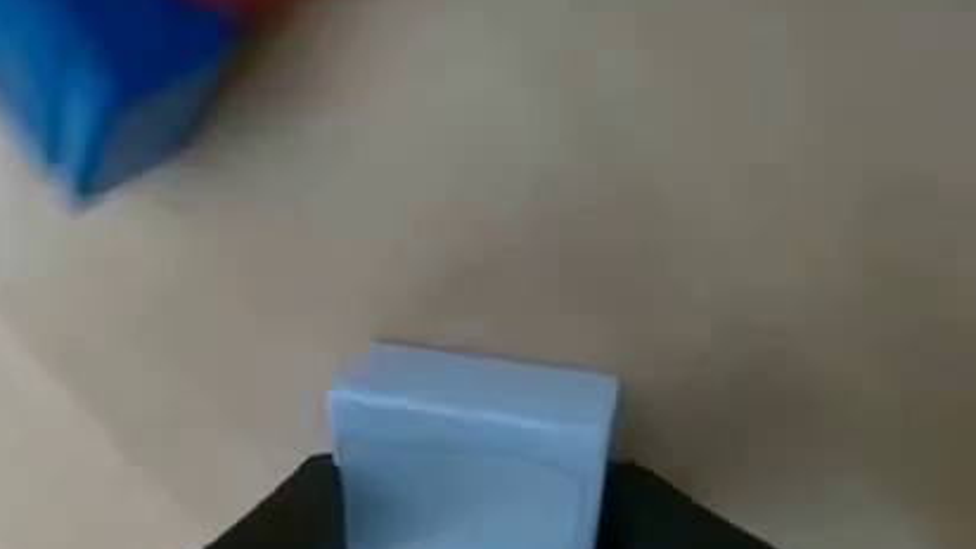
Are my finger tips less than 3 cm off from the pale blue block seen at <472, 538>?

Yes.

